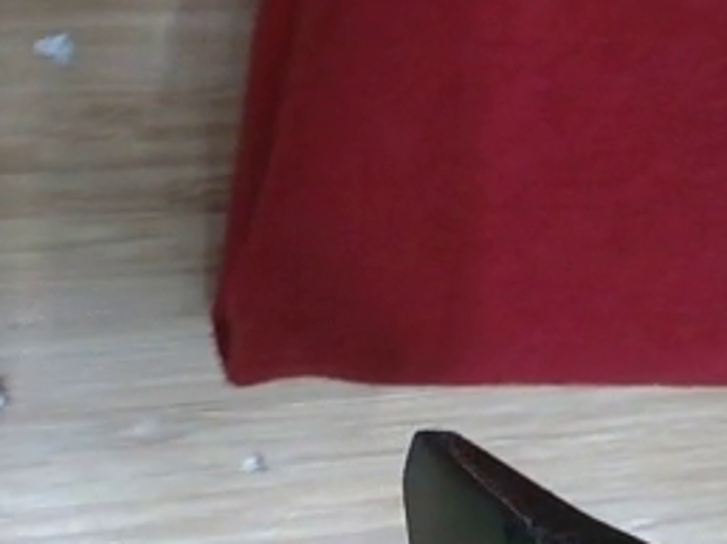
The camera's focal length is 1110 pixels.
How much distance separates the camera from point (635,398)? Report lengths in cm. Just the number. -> 20.1
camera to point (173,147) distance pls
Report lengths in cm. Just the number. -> 14.8
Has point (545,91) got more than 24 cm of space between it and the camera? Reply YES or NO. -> NO
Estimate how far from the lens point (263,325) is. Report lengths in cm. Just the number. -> 16.0
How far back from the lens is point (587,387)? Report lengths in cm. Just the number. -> 17.9
